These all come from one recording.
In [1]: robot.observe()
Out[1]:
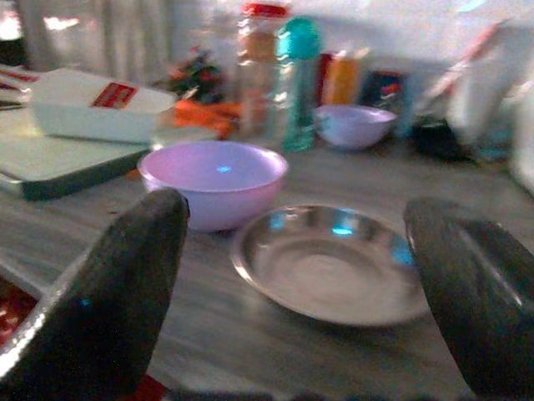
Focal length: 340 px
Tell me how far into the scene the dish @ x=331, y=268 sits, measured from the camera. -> Relative to the camera, the dish @ x=331, y=268 sits at a depth of 268 mm.
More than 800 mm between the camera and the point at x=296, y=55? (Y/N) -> N
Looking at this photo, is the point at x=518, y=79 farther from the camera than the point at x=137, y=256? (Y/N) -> Y
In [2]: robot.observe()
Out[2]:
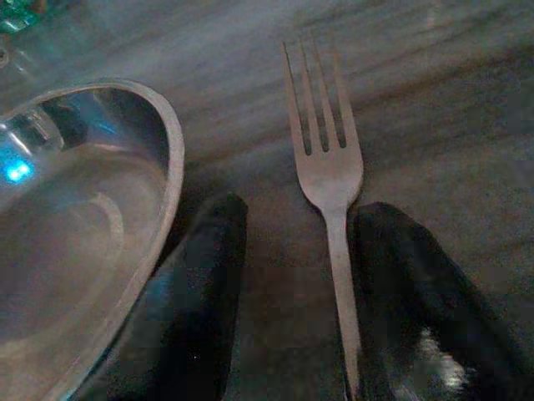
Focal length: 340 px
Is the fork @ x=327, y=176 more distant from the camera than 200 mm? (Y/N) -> N
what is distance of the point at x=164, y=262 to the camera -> By my estimate, the point at x=164, y=262 is 77 mm from the camera.
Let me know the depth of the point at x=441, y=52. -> The camera sees the point at x=441, y=52 at a depth of 127 mm.
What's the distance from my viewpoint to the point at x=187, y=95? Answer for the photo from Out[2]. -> Relative to the camera, the point at x=187, y=95 sits at a depth of 172 mm.
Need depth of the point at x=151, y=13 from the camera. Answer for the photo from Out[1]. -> The point at x=151, y=13 is at a depth of 897 mm.
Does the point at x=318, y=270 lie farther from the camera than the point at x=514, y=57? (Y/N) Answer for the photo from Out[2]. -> N
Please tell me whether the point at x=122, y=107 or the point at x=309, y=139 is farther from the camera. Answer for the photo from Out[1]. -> Comparing the point at x=122, y=107 with the point at x=309, y=139, the object at greater depth is the point at x=309, y=139.
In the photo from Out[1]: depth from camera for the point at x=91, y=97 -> Measured from the camera, the point at x=91, y=97 is 501 mm away.
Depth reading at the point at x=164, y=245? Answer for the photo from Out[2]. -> Relative to the camera, the point at x=164, y=245 sits at a depth of 80 mm.
